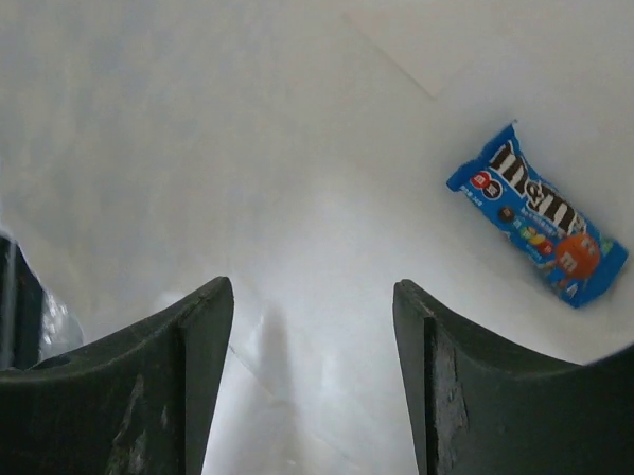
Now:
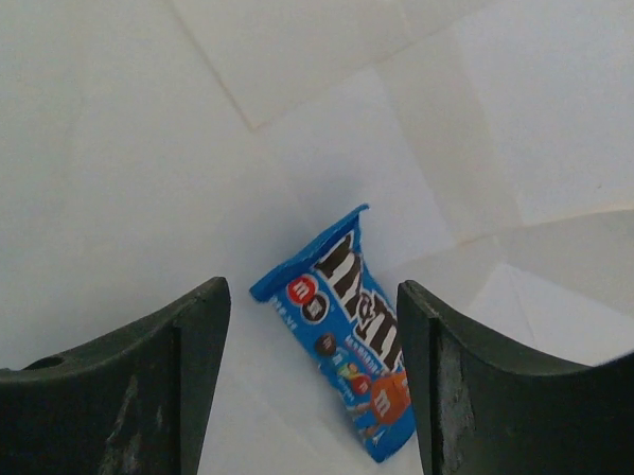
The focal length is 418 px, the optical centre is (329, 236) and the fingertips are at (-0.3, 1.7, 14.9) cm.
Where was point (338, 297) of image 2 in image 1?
[507, 181]
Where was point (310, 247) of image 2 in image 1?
[480, 153]
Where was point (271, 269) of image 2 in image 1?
[457, 169]
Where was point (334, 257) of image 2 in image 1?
[499, 157]
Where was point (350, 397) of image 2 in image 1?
[538, 256]
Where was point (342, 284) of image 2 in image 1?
[508, 173]
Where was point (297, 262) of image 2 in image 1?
[473, 163]
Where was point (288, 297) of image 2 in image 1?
[472, 184]
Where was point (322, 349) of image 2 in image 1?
[504, 216]
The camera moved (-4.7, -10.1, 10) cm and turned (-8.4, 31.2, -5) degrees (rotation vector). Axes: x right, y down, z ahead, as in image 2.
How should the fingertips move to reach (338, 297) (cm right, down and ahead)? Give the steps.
Same point in image 1: (507, 181)
Lens distortion: small
With the camera's turn undone = (507, 181) rotated by (8.4, -31.2, 5) degrees = (277, 128)
Parallax in y = 128 - 297 = -169 px
Pixels from centre = 128 - 236 = -108 px
Depth = (focal length * move down - pixels from centre * move ahead) / parallax = (418 * (-10.1) - (-108) * 10) / (-169) = (-4221.8 - (-1080)) / (-169) = -3141.8 / (-169) = 18.6 cm
Right of the camera = (x - centre x) * depth / focal length = (338 - 329) * 18.6 / 418 = 0.4 cm
Down from the camera = (y - centre y) * depth / focal length = (297 - 236) * 18.6 / 418 = 2.7 cm
Offset = (right, down, depth) - fingertips = (0.4, 2.7, 18.6) - (-0.3, 1.7, 14.9) = (0.7, 1.0, 3.7) cm
Between the fingers? no
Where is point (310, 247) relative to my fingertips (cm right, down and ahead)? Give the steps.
Same point in image 1: (480, 153)
Lens distortion: small
With the camera's turn undone = (480, 153) rotated by (8.4, -31.2, 5) degrees = (256, 95)
Parallax in y = 95 - 247 = -152 px
Pixels from centre = 95 - 236 = -141 px
Depth = (focal length * move down - pixels from centre * move ahead) / parallax = (418 * (-10.1) - (-141) * 10) / (-152) = (-4221.8 - (-1410)) / (-152) = -2811.8 / (-152) = 18.5 cm
Right of the camera = (x - centre x) * depth / focal length = (310 - 329) * 18.5 / 418 = -0.8 cm
Down from the camera = (y - centre y) * depth / focal length = (247 - 236) * 18.5 / 418 = 0.5 cm
Offset = (right, down, depth) - fingertips = (-0.8, 0.5, 18.5) - (-0.3, 1.7, 14.9) = (-0.5, -1.2, 3.6) cm
Between the fingers? no
